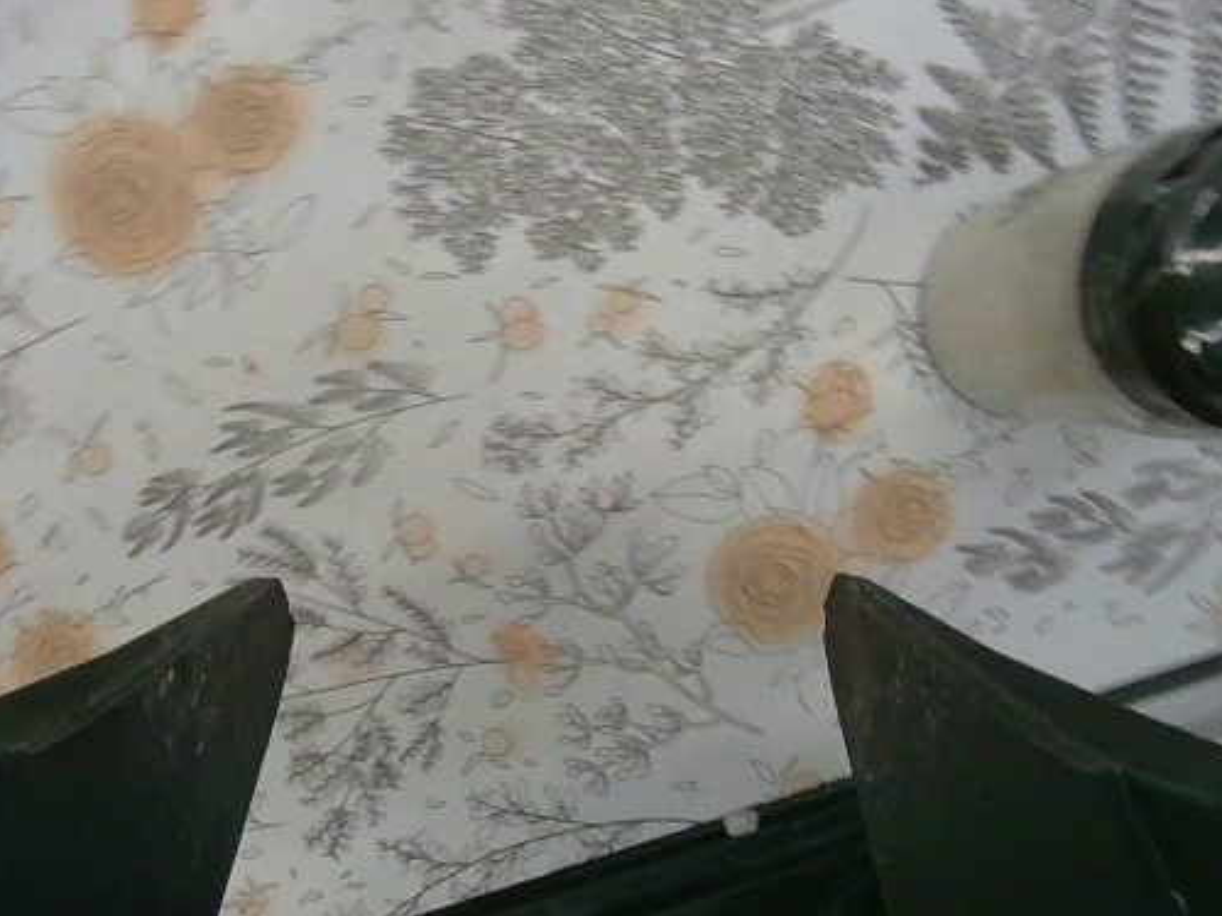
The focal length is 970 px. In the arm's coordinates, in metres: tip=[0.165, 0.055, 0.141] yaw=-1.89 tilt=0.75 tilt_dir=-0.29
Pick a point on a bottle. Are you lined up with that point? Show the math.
Bottle: at (1154, 290)
Spot straight below the gripper: (575, 490)
Gap right in the image ~ 0.103 m
Gap up in the image ~ 0.050 m
Image right, in the arm's axes = (cos(yaw), sin(yaw)) = (cos(-1.89), sin(-1.89)) = (-0.314, -0.949)
Image up, in the arm's axes = (-sin(yaw), cos(yaw)) = (0.949, -0.314)
Move = gap right * image right + gap up * image up = 0.103 * (-0.314, -0.949) + 0.050 * (0.949, -0.314) = (0.015, -0.113) m
Target = tip + move = (0.165, 0.055) + (0.015, -0.113) = (0.180, -0.058) m
Length of the move = sqrt(0.015**2 + (-0.113)**2) = 0.114 m
Lined up (within 0.02 m)? 0.114 >= 0.02, so no
